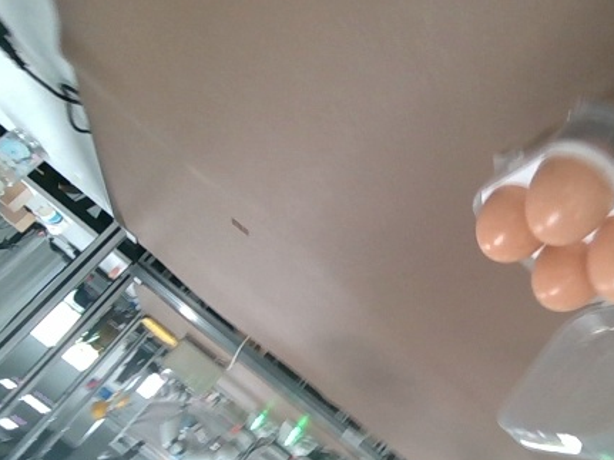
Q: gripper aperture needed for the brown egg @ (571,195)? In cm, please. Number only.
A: 3.7
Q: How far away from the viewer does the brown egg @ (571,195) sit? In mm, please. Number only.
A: 256
